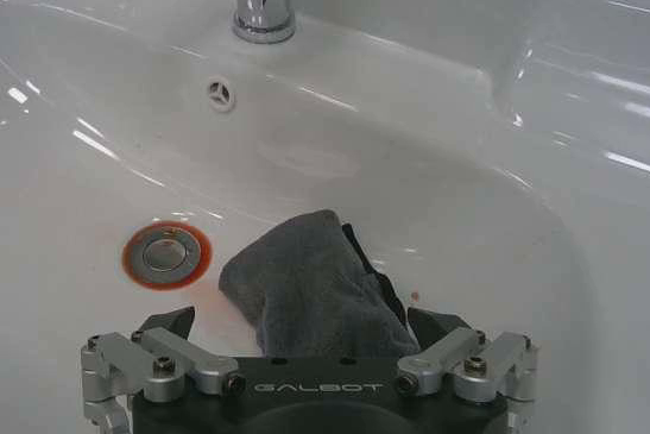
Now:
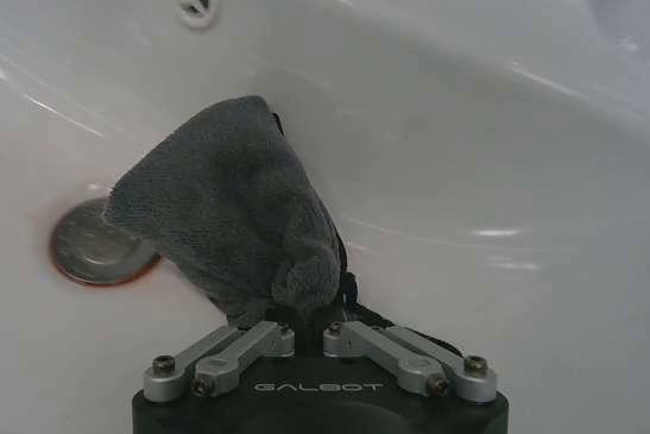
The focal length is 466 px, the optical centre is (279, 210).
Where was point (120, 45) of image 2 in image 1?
[172, 122]
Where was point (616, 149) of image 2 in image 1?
[487, 186]
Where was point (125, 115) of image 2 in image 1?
[175, 169]
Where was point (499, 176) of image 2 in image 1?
[420, 206]
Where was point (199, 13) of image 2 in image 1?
[222, 102]
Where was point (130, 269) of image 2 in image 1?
[180, 275]
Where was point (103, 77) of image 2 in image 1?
[161, 143]
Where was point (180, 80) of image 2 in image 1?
[212, 145]
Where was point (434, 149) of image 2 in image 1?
[378, 188]
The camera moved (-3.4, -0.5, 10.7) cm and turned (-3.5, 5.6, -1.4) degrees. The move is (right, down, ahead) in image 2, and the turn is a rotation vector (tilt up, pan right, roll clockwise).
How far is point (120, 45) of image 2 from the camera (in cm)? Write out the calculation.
Same point in image 1: (172, 122)
Lens distortion: small
Without the rotation = (172, 122) rotated by (3.5, -5.6, 1.4) degrees = (124, 86)
Parallax in y = 86 - 45 = 41 px
Pixels from centre = 86 - 210 = -124 px
Depth = (focal length · move down - pixels from centre · move ahead) / parallax = (466 · (-0.5) - (-124) · 10.7) / 41 = (-233 - (-1326.8)) / 41 = 1093.8 / 41 = 26.7 cm
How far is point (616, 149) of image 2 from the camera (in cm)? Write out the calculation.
Same point in image 1: (487, 186)
Lens distortion: small
Without the rotation = (487, 186) rotated by (3.5, -5.6, 1.4) degrees = (436, 163)
Parallax in x = 436 - 616 = -180 px
Pixels from centre = 436 - 279 = 157 px
Depth = (focal length · move right - pixels from centre · move ahead) / parallax = (466 · (-3.4) - 157 · 10.7) / (-180) = (-1584.4 - 1679.9) / (-180) = -3264.3 / (-180) = 18.1 cm
